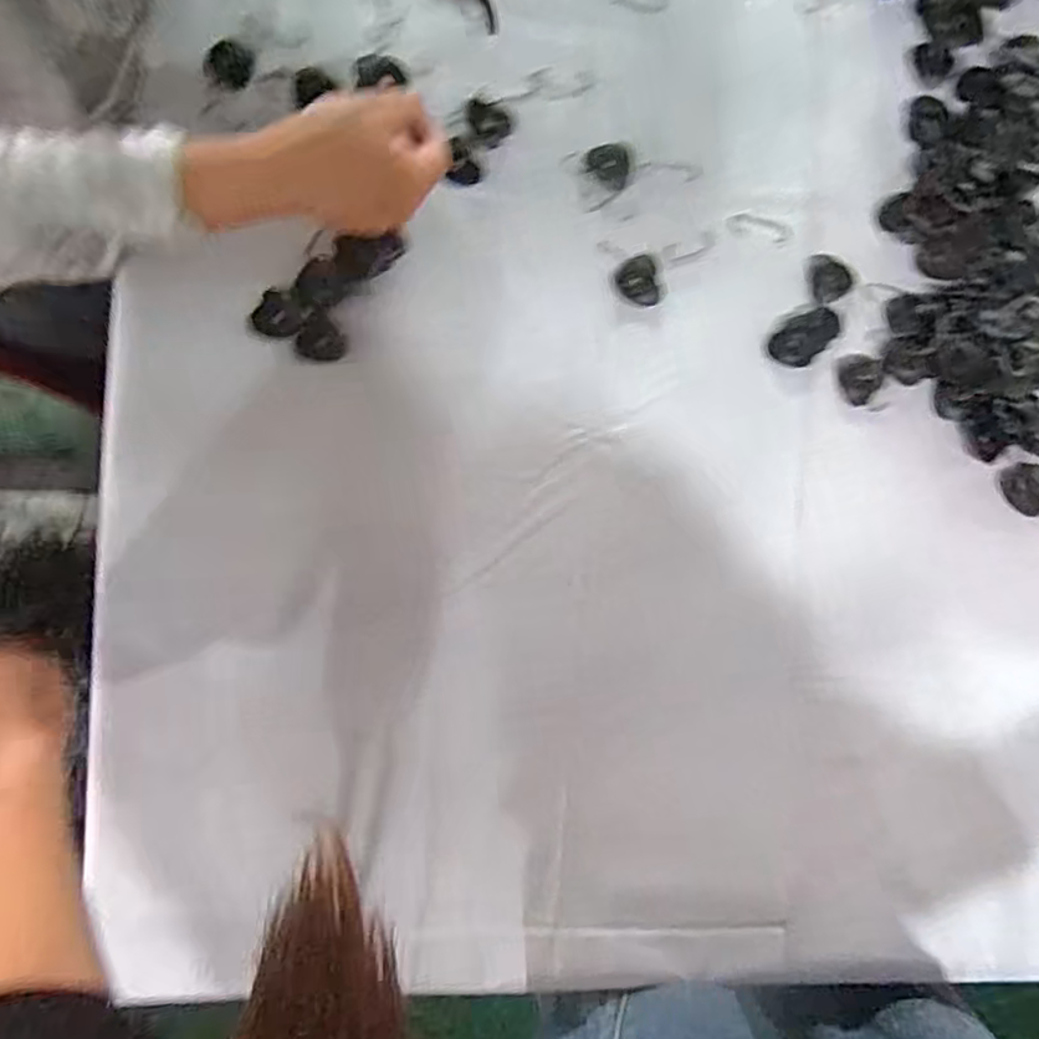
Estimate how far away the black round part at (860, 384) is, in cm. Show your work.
Edge pixels: (859, 354), (859, 407)
Physical size ≈ 3.8 cm
Size in pixels = 407 - 354 = 53 px
Focal length ≈ 760 px
Depth = focal length · physical size / size in pixels = 760 · 3.8 / 53 = 54.5 cm
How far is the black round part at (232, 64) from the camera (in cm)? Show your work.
Edge pixels: (230, 38), (230, 90)
Physical size ≈ 3.8 cm
Size in pixels = 90 - 38 = 52 px
Depth = focal length · physical size / size in pixels = 760 · 3.8 / 52 = 55.5 cm
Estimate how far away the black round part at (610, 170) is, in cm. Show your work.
Edge pixels: (583, 165), (632, 165)
Physical size ≈ 3.6 cm
Size in pixels = 632 - 583 = 49 px
Depth = focal length · physical size / size in pixels = 760 · 3.6 / 49 = 55.8 cm
